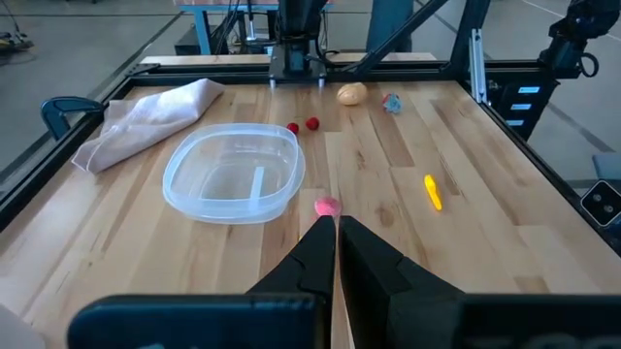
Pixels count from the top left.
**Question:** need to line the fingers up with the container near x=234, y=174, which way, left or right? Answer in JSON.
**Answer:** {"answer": "left"}

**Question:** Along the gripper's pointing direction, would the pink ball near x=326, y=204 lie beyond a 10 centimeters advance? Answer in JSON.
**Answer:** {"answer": true}

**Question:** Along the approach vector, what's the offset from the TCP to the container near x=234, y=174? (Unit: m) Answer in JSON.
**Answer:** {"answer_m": 0.340}

